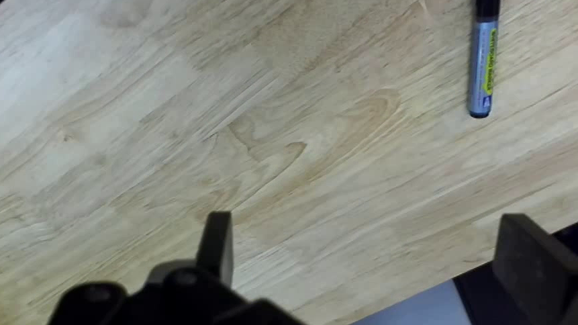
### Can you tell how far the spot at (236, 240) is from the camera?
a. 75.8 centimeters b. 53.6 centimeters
b

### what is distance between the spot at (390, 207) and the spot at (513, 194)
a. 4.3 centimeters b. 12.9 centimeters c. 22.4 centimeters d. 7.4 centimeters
b

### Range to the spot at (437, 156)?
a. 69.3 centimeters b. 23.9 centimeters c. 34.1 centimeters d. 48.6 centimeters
d

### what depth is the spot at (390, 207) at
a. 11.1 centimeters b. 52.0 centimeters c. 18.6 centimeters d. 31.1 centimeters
b

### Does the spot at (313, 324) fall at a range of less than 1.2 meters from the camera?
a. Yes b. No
a

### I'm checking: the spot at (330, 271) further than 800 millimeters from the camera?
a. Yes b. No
b

